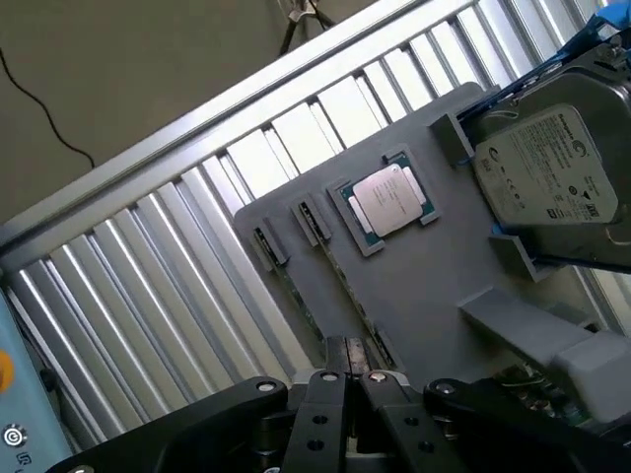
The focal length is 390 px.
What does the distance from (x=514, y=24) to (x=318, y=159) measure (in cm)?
18.2

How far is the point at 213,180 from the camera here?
0.968 feet

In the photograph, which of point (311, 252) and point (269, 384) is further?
point (311, 252)

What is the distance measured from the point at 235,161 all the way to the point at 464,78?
0.184 metres

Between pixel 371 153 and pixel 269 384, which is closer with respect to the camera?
pixel 269 384

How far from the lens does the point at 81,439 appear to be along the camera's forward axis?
310 millimetres

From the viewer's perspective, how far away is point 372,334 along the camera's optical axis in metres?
0.281

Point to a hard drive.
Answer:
(548, 167)

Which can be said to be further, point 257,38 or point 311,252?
point 257,38

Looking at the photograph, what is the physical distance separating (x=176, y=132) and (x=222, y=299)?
13.1cm

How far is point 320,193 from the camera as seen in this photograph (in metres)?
0.288

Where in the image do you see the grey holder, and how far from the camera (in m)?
(424,286), 0.292 m

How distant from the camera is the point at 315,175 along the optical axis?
28.8 centimetres

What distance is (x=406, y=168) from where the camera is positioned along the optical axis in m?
0.274

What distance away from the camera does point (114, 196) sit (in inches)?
11.70

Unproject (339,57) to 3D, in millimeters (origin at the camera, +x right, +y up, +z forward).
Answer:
(19, 137, 289)

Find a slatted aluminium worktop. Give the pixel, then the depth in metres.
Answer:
[148, 256], 0.300 metres

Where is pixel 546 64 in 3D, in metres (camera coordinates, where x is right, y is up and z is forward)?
(0.099, 0.076, 0.164)

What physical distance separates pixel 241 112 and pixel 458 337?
0.239 metres

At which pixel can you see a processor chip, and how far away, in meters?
(388, 200), 0.274 meters

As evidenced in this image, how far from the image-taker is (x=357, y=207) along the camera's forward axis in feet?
0.906
